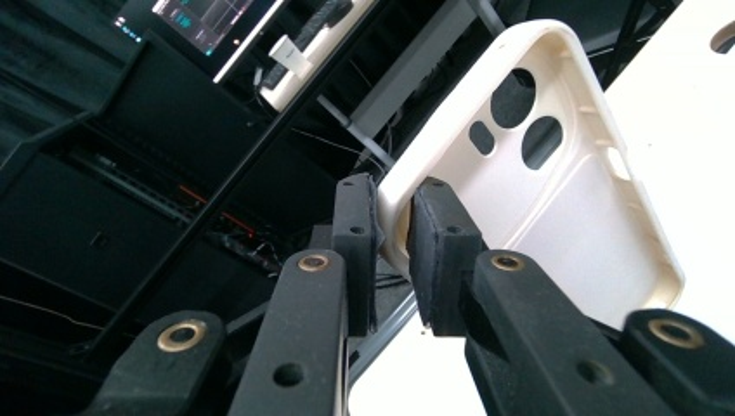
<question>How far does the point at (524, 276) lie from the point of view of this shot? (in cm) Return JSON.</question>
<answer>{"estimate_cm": 6.9}</answer>
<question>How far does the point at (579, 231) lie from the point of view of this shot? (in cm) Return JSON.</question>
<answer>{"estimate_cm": 18.3}</answer>
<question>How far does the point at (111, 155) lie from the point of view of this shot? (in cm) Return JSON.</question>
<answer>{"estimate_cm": 151.1}</answer>
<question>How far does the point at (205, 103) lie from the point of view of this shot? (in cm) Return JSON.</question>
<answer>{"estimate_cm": 132.4}</answer>
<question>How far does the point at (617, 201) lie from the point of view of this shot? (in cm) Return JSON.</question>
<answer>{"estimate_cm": 18.6}</answer>
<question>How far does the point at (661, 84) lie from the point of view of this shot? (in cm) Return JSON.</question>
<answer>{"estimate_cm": 37.9}</answer>
